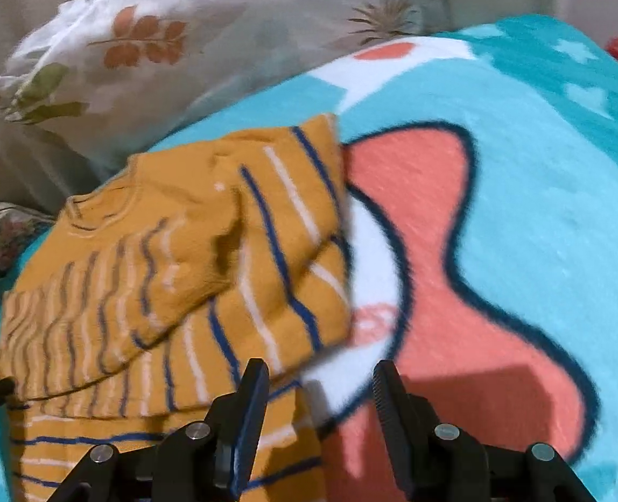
Q: Which one is farther, camera-wise: the spot at pixel (211, 167) or the spot at pixel (168, 327)?
A: From the camera's viewpoint, the farther of the spot at pixel (211, 167) and the spot at pixel (168, 327) is the spot at pixel (211, 167).
Q: Tell me the distance from the camera to the spot at pixel (487, 404). In cm, please.
A: Seen from the camera, the spot at pixel (487, 404) lies at a depth of 12.7 cm.
Q: i need the depth for the spot at pixel (393, 209)
In cm, please.
A: Seen from the camera, the spot at pixel (393, 209) lies at a depth of 19.6 cm.
